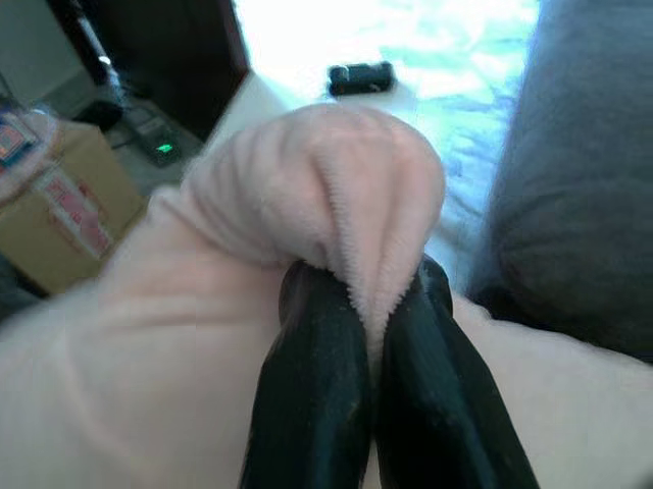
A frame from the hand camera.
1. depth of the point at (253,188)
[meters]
Around 0.083 m
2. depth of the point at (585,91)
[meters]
Around 0.309 m
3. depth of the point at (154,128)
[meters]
Around 1.115 m
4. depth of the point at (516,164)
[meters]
Around 0.319 m
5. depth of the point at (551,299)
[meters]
Around 0.250 m
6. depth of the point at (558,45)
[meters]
Around 0.383 m
